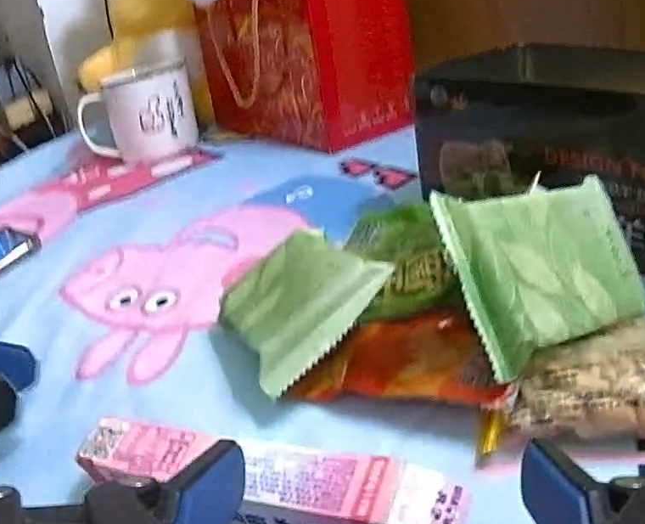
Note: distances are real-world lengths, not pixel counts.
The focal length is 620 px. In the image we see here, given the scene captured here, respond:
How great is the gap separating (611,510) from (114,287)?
12.75 inches

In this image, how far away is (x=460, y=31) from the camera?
51.6 centimetres

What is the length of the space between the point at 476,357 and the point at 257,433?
0.085m

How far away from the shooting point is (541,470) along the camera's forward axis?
11.1 cm

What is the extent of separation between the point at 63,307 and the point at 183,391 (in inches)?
5.37

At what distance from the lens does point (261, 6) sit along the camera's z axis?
0.497 m

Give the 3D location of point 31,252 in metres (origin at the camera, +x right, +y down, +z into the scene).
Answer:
(-0.219, -0.009, 0.441)

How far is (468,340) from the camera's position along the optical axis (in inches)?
8.62

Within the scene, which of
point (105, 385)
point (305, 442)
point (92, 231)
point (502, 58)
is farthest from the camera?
point (92, 231)

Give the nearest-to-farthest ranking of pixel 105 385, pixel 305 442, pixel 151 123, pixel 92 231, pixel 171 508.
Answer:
pixel 171 508 < pixel 305 442 < pixel 105 385 < pixel 92 231 < pixel 151 123

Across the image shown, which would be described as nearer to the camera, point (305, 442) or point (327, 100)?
point (305, 442)

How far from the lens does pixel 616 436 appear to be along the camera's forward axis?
18.2 centimetres

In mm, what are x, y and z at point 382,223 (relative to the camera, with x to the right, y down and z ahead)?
(28, -18, 302)

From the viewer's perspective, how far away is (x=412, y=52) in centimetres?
52.3

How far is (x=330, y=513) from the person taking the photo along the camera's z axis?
0.156 metres

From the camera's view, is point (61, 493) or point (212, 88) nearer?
point (61, 493)

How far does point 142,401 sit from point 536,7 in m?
0.407

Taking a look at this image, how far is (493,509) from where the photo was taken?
0.173 meters

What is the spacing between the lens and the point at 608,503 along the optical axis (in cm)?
8.8

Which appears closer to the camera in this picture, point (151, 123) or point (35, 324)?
point (35, 324)

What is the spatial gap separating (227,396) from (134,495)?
16.2cm

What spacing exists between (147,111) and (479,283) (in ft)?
1.466

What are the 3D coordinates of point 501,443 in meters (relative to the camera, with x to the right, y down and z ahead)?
(0.058, 0.059, 0.194)
